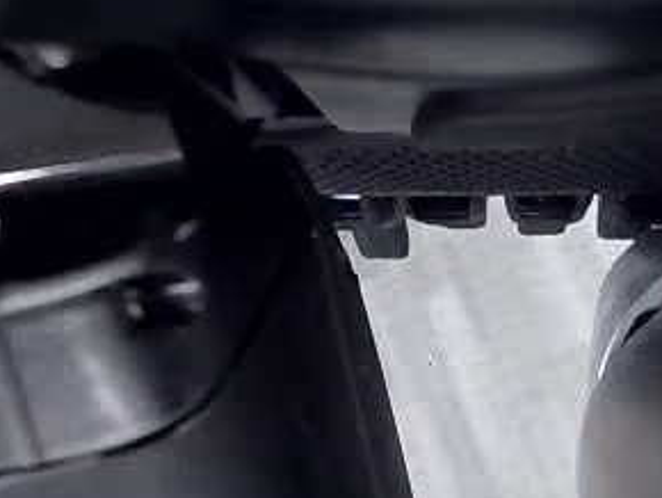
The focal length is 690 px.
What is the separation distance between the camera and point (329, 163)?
84mm

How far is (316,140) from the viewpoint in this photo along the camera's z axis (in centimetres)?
7.8

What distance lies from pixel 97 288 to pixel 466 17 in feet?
0.13

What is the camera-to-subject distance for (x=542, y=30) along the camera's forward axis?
0.206ft

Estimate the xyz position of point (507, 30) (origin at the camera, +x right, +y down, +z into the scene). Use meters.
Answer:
(0.016, -0.019, 0.063)

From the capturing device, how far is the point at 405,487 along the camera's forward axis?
66 mm

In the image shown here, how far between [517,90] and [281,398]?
40 millimetres

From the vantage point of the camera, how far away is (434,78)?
69 millimetres

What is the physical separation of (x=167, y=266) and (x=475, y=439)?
56.7cm

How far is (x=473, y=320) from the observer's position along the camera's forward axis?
592mm

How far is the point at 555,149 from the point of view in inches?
3.24

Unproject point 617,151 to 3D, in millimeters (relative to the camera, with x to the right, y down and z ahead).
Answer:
(34, -12, 81)

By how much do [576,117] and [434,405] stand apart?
0.55m

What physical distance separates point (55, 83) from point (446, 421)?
572mm

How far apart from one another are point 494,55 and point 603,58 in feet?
0.03

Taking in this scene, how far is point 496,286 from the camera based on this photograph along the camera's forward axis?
0.59m

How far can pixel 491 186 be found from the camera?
0.10 metres

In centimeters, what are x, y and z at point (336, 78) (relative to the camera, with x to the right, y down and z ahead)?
(0.1, -1.5, 6.7)
